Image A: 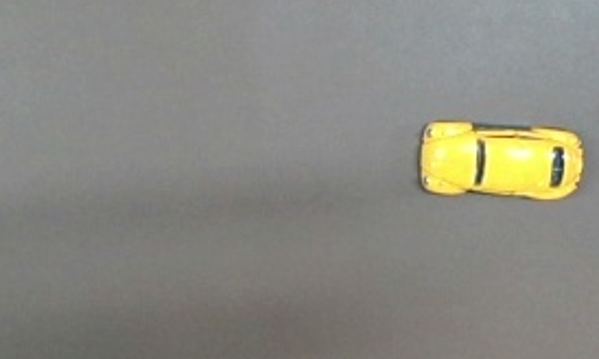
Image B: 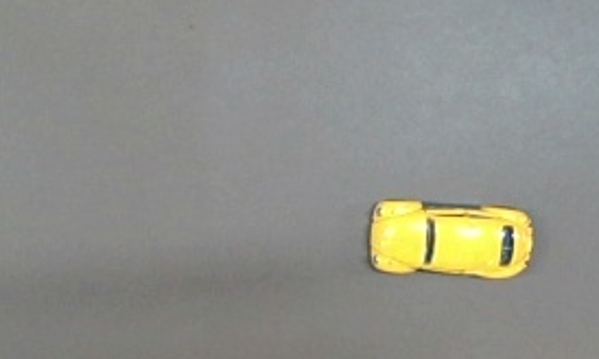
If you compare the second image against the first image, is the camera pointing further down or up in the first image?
down
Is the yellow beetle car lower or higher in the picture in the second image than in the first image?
lower
